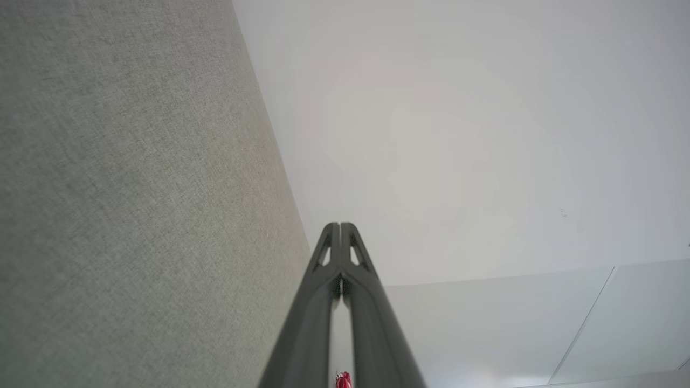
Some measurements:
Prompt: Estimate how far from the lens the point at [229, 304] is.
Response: 20.4 cm

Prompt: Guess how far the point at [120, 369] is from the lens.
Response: 12.3 cm

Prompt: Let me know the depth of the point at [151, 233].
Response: 14.8 cm

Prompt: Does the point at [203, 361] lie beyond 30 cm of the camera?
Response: No

